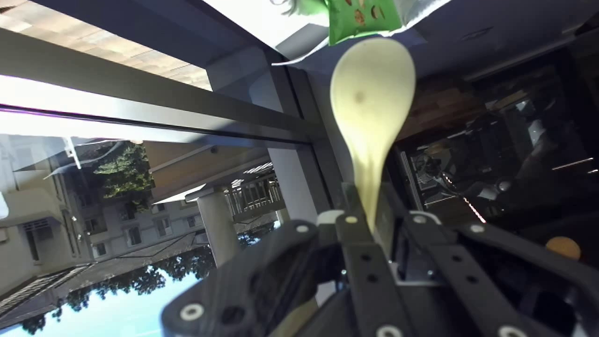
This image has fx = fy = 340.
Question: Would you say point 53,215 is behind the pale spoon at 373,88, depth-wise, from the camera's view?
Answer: yes

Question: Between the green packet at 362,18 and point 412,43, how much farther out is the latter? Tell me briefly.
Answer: Point 412,43 sits 0.36 m further back.

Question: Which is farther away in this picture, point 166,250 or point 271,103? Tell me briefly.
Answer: Probably point 166,250.

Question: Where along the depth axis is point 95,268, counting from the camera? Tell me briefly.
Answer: Approximately 3.55 m.

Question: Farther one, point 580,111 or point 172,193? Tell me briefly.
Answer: It's point 172,193.

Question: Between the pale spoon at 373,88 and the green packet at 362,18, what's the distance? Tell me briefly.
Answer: roughly 0.16 m

